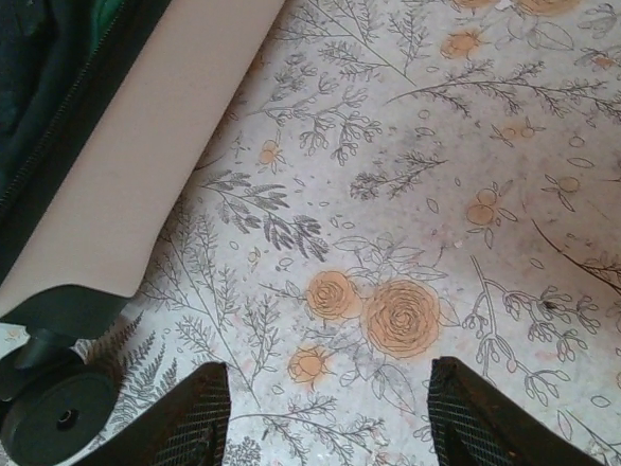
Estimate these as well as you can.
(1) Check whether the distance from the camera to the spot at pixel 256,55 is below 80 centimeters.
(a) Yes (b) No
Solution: (a) Yes
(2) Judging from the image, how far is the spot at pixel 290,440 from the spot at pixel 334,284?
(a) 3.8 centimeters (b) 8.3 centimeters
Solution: (b) 8.3 centimeters
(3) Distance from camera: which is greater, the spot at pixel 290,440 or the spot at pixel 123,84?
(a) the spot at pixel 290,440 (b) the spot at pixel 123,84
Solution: (a) the spot at pixel 290,440
